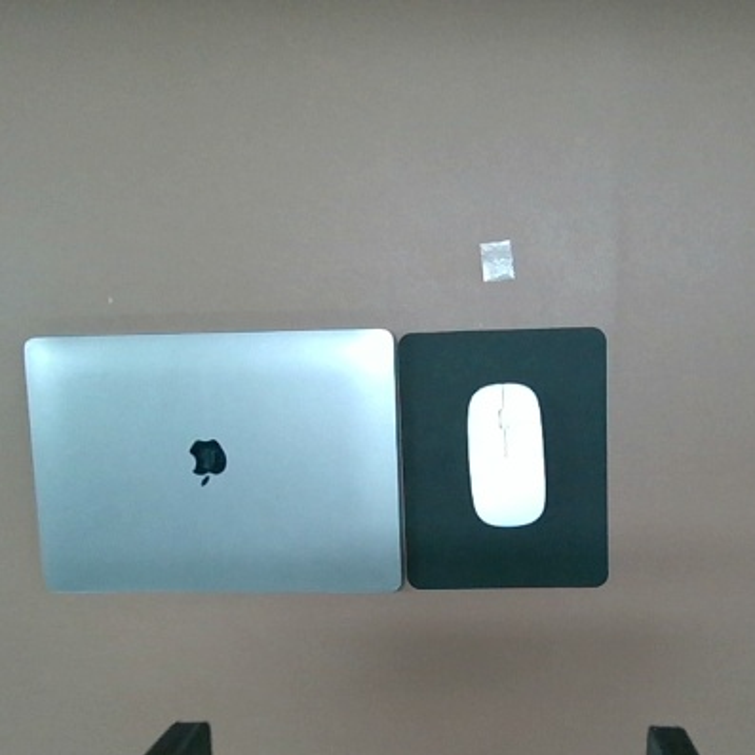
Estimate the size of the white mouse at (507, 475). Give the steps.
Physical size ≈ 11.2 cm
Endpoints: (502, 385), (510, 525)
Apparent size = √((510 − 502)² + (525 − 385)²) = 140 px
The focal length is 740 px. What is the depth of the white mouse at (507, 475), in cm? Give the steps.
Distance from the camera = focal length × physical size ÷ apparent size = 740 × 11.2 ÷ 140 = 59.2 cm
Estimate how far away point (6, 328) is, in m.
0.600
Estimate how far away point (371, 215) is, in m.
0.573
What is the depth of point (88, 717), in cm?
63.5
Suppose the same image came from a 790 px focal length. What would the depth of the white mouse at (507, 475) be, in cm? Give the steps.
Distance from the camera = focal length × physical size ÷ apparent size = 790 × 11.2 ÷ 140 = 63.2 cm
